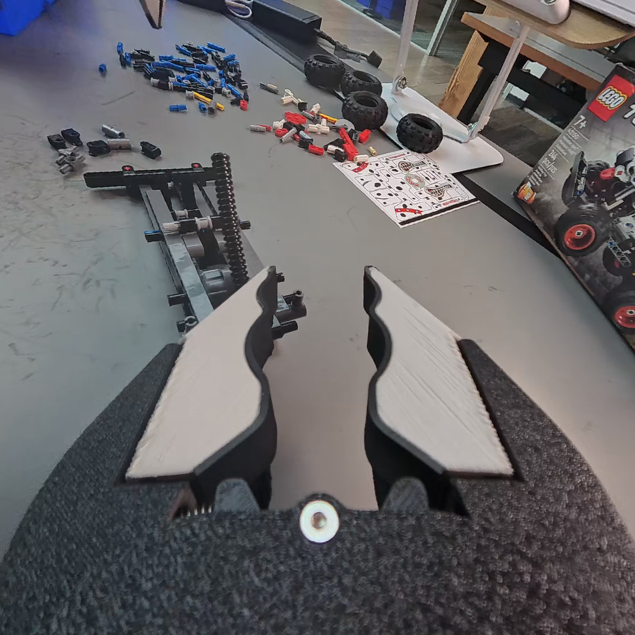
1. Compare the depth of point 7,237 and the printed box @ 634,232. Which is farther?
printed box @ 634,232
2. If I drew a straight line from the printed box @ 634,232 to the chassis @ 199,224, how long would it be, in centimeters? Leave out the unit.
34.2
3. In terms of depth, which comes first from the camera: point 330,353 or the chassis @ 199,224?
chassis @ 199,224
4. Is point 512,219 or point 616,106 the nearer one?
point 616,106
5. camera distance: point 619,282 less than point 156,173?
Nope
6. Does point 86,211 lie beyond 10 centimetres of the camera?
Yep
